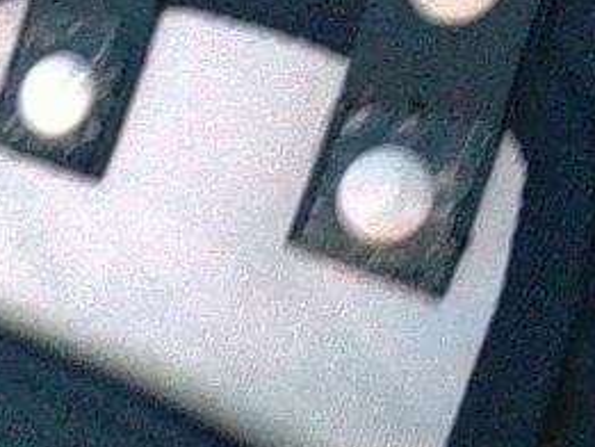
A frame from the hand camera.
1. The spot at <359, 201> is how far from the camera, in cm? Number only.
13.3
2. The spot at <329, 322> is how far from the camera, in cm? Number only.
13.1
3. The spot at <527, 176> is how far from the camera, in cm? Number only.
12.8
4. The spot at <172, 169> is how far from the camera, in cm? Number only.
14.3
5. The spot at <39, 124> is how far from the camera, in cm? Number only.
14.9
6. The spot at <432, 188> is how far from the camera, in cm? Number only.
13.0
